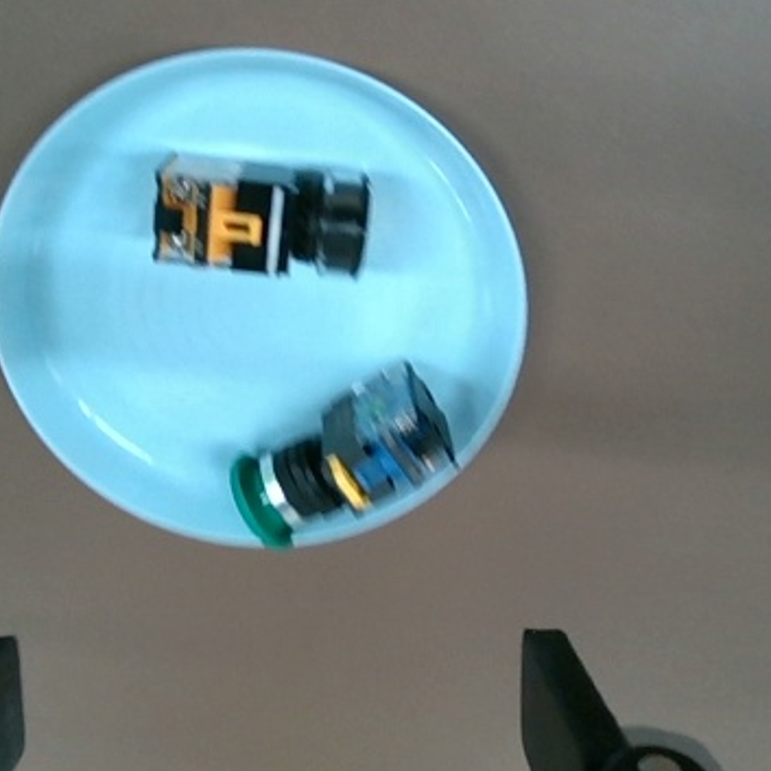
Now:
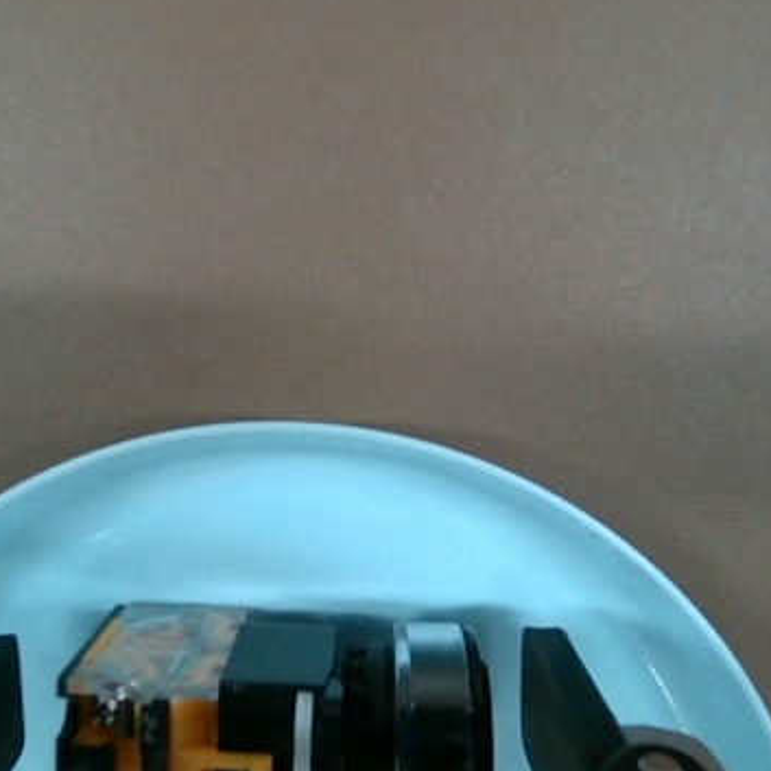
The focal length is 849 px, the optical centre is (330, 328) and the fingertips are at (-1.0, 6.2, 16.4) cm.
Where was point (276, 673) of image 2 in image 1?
[264, 179]
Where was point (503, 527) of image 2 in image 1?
[392, 126]
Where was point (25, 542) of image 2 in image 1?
[119, 114]
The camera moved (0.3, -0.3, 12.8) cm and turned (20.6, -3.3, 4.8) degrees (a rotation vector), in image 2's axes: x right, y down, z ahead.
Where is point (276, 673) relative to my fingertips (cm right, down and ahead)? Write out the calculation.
Same point in image 1: (264, 179)
Lens distortion: small
Without the rotation = (264, 179) rotated by (-20.6, 3.3, -4.8) degrees = (314, 491)
Shift in y = 491 − 673 = -182 px
Pixels from centre = 491 − 328 = 163 px
Depth = (focal length × move down − pixels from centre × move ahead) / shift = (849 × (-0.3) − 163 × 12.8) / (-182) = (-254.7 − 2086.4) / (-182) = -2341.1 / (-182) = 12.9 cm
Right of the camera = (x − centre x) × depth / focal length = (276 − 330) × 12.9 / 849 = -0.8 cm
Down from the camera = (y − centre y) × depth / focal length = (673 − 328) × 12.9 / 849 = 5.2 cm
Offset = (right, down, depth) − fingertips = (-0.8, 5.2, 12.9) − (-1.0, 6.2, 16.4) = (0.2, -1.0, -3.5) cm
Between the fingers? maybe
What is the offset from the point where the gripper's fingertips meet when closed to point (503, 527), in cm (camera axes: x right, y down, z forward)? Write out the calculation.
Same point in image 1: (392, 126)
Lens distortion: small
Without the rotation = (392, 126) rotated by (-20.6, 3.3, -4.8) degrees = (436, 429)
Shift in y = 429 − 527 = -98 px
Pixels from centre = 429 − 328 = 101 px
Depth = (focal length × move down − pixels from centre × move ahead) / shift = (849 × (-0.3) − 101 × 12.8) / (-98) = (-254.7 − 1292.8) / (-98) = -1547.5 / (-98) = 15.8 cm
Right of the camera = (x − centre x) × depth / focal length = (503 − 330) × 15.8 / 849 = 3.2 cm
Down from the camera = (y − centre y) × depth / focal length = (527 − 328) × 15.8 / 849 = 3.7 cm
Offset = (right, down, depth) − fingertips = (3.2, 3.7, 15.8) − (-1.0, 6.2, 16.4) = (4.2, -2.5, -0.6) cm
Between the fingers? no
